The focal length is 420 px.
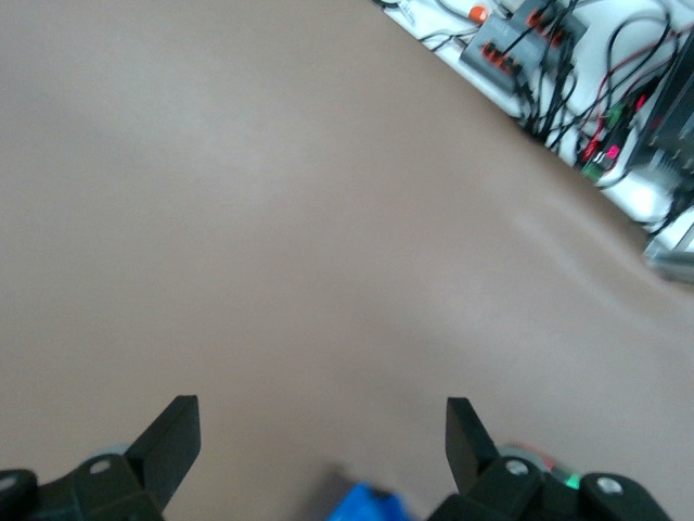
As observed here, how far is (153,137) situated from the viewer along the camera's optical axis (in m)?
0.557

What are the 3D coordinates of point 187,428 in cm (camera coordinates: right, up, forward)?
(-5.5, -5.5, 14.1)

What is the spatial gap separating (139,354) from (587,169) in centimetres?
66.2

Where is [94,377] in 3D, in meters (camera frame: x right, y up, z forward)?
(-0.357, -0.156, 0.582)

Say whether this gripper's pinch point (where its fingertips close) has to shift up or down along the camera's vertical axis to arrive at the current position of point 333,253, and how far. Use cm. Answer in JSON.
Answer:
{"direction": "up", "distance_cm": 7.9}

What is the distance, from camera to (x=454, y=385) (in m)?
0.622

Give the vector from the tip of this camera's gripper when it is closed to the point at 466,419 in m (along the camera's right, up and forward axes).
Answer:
(0.047, 0.014, -0.033)

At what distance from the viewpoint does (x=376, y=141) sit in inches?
22.75

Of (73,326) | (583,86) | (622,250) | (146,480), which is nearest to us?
(146,480)

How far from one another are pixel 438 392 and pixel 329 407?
0.163 metres

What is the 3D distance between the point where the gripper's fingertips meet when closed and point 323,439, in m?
0.491

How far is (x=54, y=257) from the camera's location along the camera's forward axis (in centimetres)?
56.3

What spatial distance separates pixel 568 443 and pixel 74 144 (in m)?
0.831

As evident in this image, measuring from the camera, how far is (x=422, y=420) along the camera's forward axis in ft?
2.046

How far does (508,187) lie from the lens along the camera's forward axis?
1.961ft

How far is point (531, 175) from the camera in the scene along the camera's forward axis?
1.962 feet

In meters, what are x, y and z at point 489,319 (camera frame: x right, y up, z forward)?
(0.205, -0.080, 0.617)

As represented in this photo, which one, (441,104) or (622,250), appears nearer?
(441,104)

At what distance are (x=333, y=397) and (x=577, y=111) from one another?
0.511 metres

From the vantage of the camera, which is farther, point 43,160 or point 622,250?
point 622,250

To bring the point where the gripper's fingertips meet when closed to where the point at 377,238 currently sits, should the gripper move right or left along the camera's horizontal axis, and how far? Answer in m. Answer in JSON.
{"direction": "right", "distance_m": 0.049}

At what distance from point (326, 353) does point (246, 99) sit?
36.6cm

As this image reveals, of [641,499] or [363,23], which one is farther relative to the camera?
[363,23]

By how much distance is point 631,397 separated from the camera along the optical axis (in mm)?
644

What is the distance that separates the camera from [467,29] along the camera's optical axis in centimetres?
53.6

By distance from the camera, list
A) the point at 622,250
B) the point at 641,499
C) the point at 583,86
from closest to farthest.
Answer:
the point at 641,499
the point at 583,86
the point at 622,250

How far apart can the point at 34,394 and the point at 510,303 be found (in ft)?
2.251
